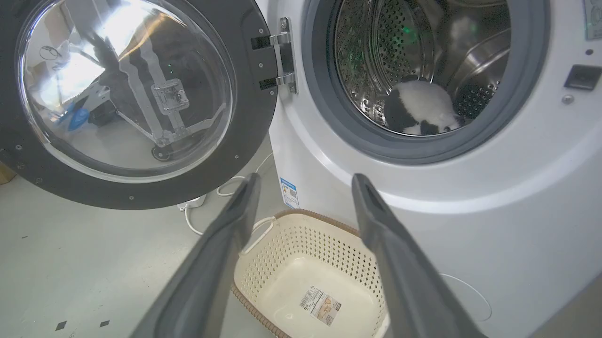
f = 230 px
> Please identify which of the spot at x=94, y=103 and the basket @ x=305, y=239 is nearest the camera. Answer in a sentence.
Between the spot at x=94, y=103 and the basket @ x=305, y=239, the lens is nearest to the spot at x=94, y=103.
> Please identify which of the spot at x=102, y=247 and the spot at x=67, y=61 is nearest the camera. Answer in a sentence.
Between the spot at x=102, y=247 and the spot at x=67, y=61, the lens is nearest to the spot at x=67, y=61.
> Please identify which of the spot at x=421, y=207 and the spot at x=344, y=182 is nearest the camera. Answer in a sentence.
Between the spot at x=421, y=207 and the spot at x=344, y=182, the lens is nearest to the spot at x=421, y=207.
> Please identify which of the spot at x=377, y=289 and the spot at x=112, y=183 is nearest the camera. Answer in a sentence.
Between the spot at x=377, y=289 and the spot at x=112, y=183, the lens is nearest to the spot at x=112, y=183.
